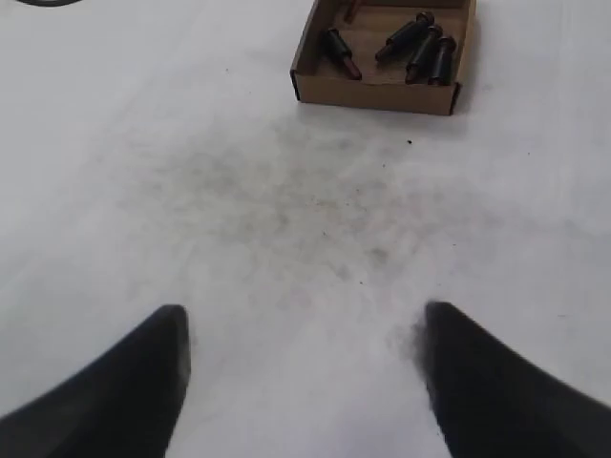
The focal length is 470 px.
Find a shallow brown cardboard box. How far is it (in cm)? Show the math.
Position in the image: (377, 95)
Edges: (298, 43), (468, 58)
Apparent size = √((468 - 298)² + (58 - 43)²) = 171 px
Real size ≈ 15.6 cm
Depth = focal length × real size / apparent size = 470 × 15.6 / 171 = 42.9 cm
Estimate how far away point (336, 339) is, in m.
0.343
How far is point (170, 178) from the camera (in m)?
0.441
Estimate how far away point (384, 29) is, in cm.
50.5
